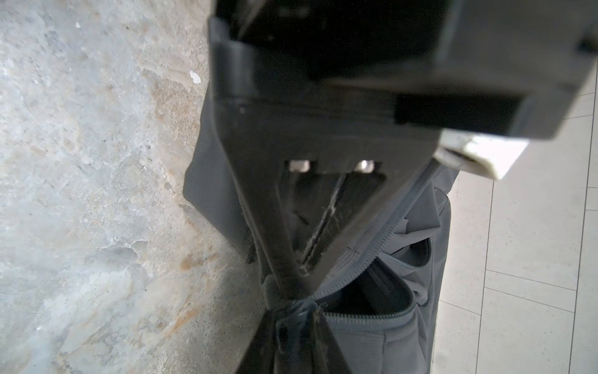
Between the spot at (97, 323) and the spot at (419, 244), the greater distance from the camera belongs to the spot at (419, 244).
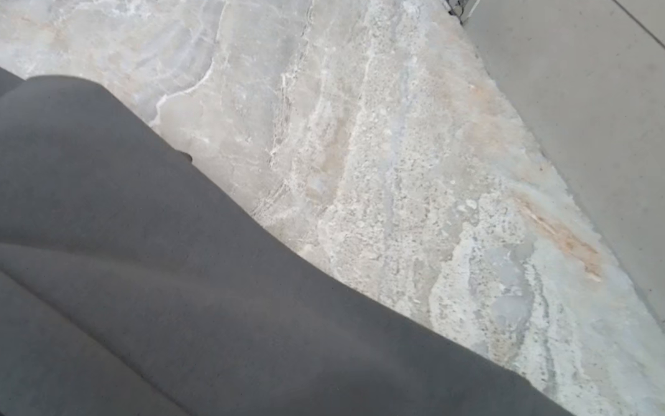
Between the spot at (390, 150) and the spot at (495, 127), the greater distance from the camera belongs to the spot at (495, 127).
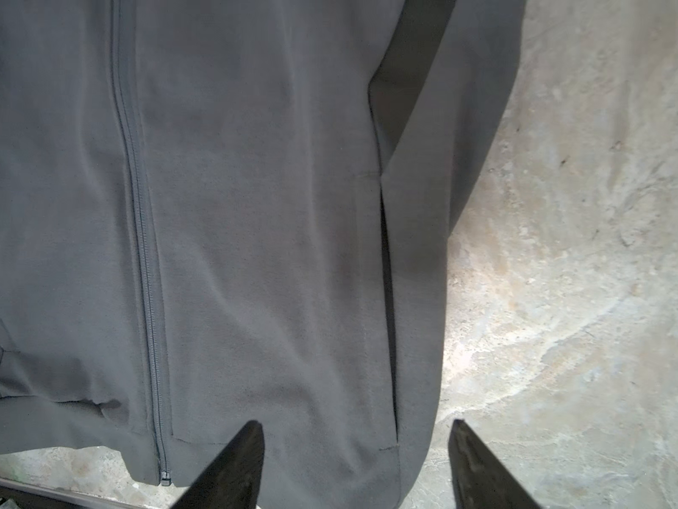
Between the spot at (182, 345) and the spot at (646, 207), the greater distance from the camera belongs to the spot at (182, 345).
